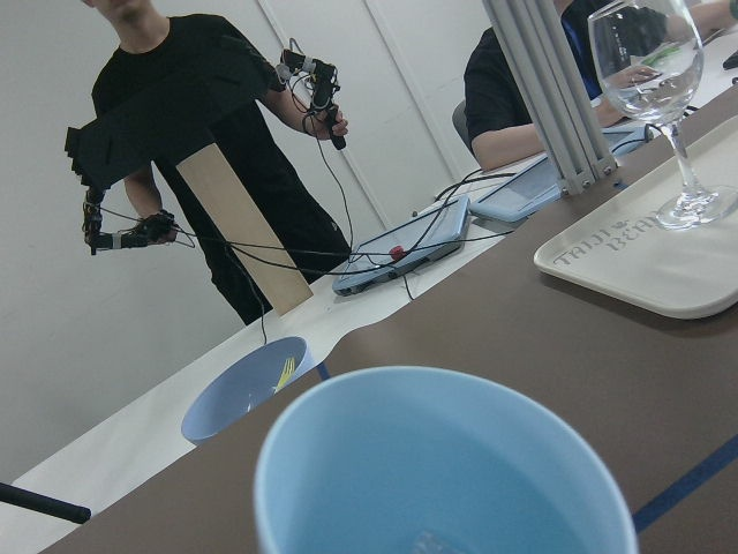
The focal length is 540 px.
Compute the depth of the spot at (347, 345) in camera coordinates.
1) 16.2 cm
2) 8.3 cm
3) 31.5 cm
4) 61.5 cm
4)
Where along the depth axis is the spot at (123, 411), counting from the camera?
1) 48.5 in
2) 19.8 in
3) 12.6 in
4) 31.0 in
1)
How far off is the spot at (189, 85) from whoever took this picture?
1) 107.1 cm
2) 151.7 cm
1)
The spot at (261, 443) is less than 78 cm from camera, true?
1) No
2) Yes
2)
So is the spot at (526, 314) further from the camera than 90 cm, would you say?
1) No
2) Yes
1)
